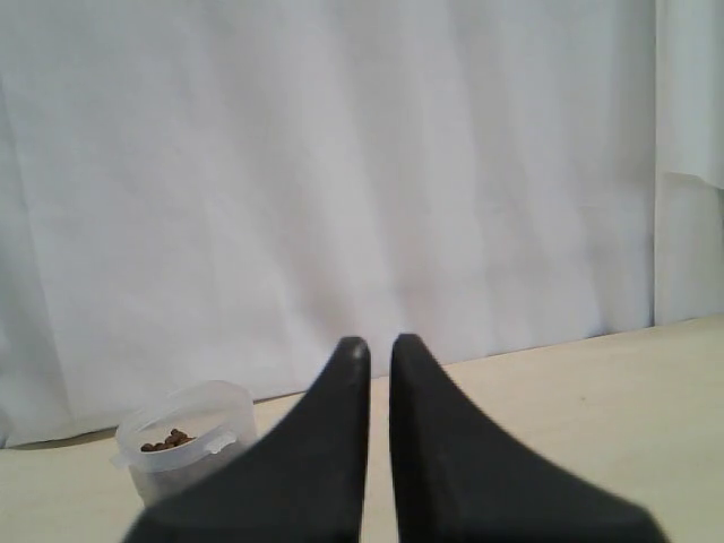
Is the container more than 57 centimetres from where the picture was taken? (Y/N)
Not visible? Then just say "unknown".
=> N
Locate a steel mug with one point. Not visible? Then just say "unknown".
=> unknown
